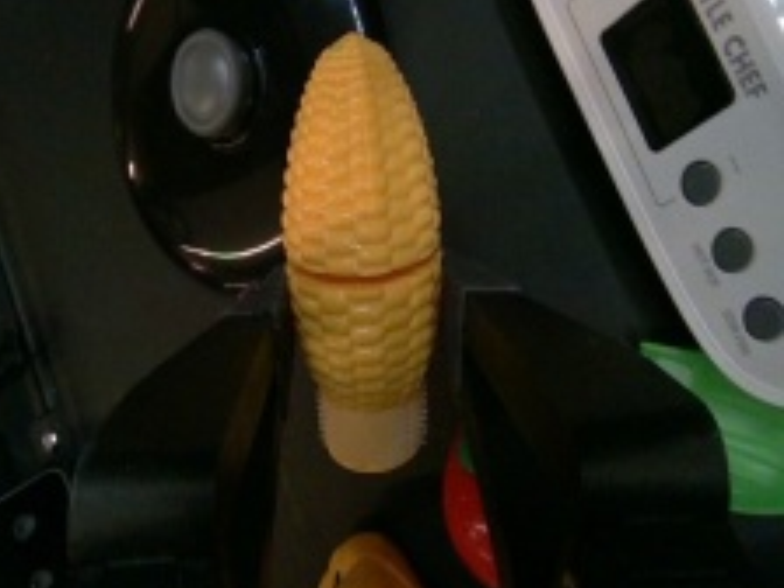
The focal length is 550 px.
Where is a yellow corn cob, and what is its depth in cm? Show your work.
Pixel: (358, 197)
Endpoints: (288, 253), (439, 253)
Size in pixels = 439 − 288 = 151 px
Actual size ≈ 3.3 cm
Distance from the camera = focal length × actual size / size in pixels = 550 × 3.3 / 151 = 12.0 cm
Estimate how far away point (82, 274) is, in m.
0.25
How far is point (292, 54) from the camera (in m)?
0.19
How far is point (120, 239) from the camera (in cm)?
24.3
